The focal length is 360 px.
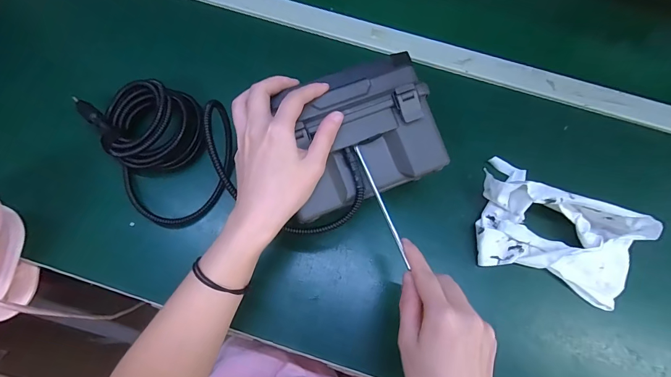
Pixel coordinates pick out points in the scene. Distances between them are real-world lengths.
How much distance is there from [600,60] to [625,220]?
60.8 cm

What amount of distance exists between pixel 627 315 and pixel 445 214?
0.723 ft

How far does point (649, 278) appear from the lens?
0.411 meters

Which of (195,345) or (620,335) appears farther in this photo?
(620,335)

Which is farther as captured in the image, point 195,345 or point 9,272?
point 9,272

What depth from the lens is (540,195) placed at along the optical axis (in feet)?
1.315

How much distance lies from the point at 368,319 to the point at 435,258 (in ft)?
0.355

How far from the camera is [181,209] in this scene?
1.390 ft

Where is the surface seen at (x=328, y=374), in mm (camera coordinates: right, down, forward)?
(-10, 260, 505)

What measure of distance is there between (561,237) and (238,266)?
367 mm

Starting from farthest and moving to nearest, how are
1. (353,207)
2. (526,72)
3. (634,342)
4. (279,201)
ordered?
(526,72) > (634,342) > (353,207) > (279,201)

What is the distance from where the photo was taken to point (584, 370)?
381 mm

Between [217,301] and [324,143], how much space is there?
167 millimetres

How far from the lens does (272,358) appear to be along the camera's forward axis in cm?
50.3

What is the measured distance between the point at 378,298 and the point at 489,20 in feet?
3.053

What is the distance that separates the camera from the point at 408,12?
1107mm

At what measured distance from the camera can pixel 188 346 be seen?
0.308 meters

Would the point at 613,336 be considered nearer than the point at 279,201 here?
No

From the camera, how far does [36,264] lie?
1.372 ft

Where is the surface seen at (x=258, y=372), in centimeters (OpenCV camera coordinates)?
(-10.4, 25.0, 49.2)

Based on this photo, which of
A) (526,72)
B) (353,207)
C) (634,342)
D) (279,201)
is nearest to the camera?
(279,201)

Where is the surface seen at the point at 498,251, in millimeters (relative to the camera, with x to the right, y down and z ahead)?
(187, 72, 415)

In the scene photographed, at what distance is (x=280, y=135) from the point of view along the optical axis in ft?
1.003
